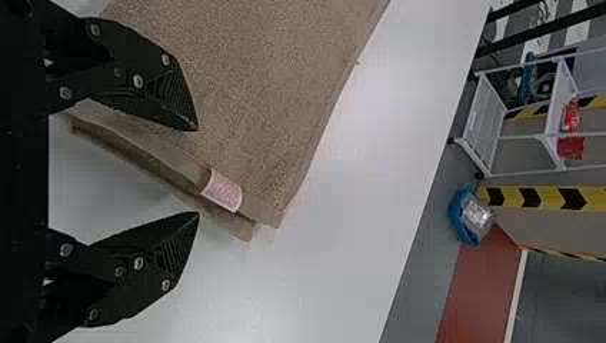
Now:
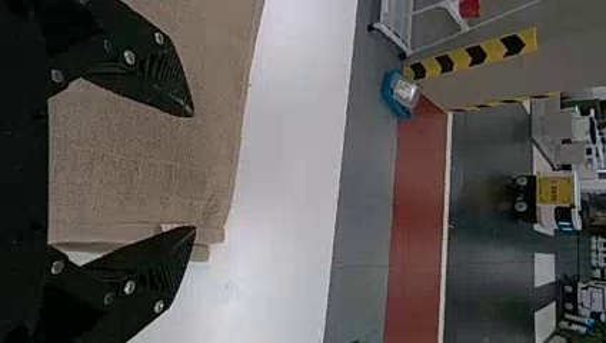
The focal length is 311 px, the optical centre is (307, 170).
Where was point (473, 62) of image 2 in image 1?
[567, 205]
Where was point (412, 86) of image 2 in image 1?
[485, 212]
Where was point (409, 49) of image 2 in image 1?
[489, 171]
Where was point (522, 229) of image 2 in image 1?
out of view
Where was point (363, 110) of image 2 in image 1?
[424, 225]
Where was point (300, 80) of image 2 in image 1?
[342, 238]
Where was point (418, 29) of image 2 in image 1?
[502, 153]
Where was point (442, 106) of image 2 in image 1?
[517, 240]
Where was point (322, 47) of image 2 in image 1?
[384, 195]
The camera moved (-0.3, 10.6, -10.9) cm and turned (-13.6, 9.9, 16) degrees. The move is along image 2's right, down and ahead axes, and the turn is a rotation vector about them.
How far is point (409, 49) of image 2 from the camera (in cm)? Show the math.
Same point in image 1: (489, 171)
Lens distortion: small
Without the rotation = (489, 171) rotated by (13.6, -9.9, -16) degrees = (413, 58)
Disparity in y = 58 - 49 = 9 px, too small to triangulate
Depth by eye ≈ 215.4 cm
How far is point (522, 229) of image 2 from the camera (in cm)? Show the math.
Same point in image 1: out of view, so can't triangulate
Depth by eye ≈ 462.8 cm
